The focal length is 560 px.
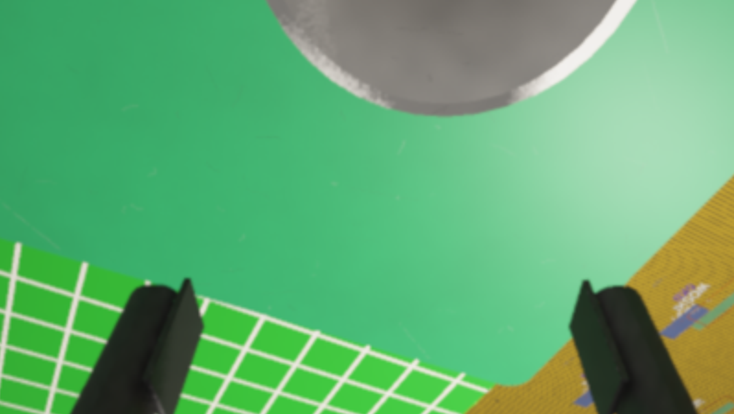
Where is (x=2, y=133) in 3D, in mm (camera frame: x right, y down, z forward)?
(-138, -28, 222)

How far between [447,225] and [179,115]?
11.6 cm

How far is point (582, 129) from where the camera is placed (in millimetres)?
208

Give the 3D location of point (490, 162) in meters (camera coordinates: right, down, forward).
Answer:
(0.049, -0.018, 0.219)

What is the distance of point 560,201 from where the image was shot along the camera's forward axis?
229 millimetres

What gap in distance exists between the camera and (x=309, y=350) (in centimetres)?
29.5

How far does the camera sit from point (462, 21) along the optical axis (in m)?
0.14

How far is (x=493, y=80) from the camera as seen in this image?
0.377 feet

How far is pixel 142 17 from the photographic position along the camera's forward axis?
192 mm

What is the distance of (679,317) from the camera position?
1463 mm

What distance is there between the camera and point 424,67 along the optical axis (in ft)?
0.40

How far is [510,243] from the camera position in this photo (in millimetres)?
244

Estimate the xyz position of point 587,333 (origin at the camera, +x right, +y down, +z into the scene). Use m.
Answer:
(0.044, 0.025, 0.107)
